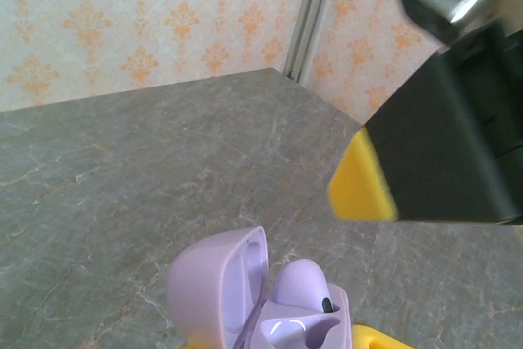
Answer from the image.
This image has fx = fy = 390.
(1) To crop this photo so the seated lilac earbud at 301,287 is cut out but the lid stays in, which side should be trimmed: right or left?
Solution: Right.
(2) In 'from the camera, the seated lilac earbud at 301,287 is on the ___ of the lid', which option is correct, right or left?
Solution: Right.
